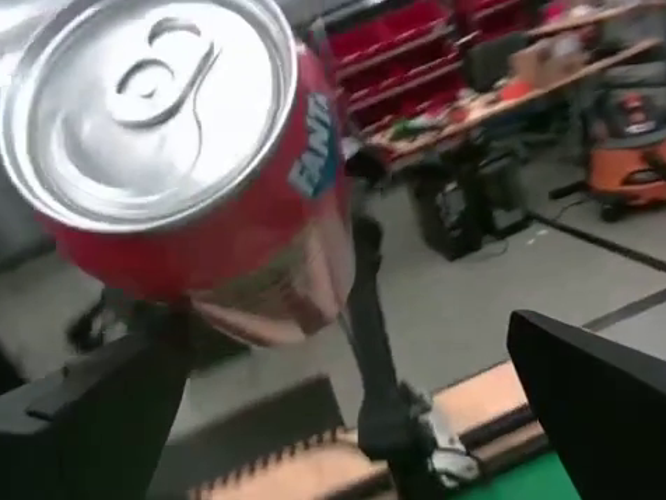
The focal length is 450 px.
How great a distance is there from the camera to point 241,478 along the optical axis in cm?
76.2

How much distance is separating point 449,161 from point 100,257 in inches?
124.72

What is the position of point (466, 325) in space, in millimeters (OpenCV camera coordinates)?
(656, 374, 2273)

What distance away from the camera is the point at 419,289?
8.979 ft

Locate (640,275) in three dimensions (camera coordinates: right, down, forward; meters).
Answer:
(1.420, 0.117, 2.167)

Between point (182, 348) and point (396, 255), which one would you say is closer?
point (182, 348)

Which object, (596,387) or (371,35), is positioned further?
(371,35)

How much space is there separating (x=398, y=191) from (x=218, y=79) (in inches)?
165.23

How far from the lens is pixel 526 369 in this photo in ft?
0.336

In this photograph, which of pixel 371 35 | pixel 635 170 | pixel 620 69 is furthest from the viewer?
pixel 371 35

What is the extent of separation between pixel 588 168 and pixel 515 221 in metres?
0.506

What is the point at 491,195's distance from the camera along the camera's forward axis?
2.904 metres

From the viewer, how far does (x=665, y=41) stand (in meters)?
2.914

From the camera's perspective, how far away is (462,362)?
2049mm

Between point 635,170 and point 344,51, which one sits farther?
point 344,51

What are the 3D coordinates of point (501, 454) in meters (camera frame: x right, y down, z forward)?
(0.229, 0.280, 0.628)

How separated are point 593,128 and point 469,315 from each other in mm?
1439

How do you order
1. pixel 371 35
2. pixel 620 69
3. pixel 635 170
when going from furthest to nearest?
pixel 371 35, pixel 620 69, pixel 635 170

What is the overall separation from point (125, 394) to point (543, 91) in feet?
10.527

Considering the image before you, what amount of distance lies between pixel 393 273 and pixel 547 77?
153.5 centimetres

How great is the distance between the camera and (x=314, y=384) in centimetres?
225.7

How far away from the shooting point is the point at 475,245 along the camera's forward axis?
9.591ft

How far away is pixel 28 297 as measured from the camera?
14.581 feet
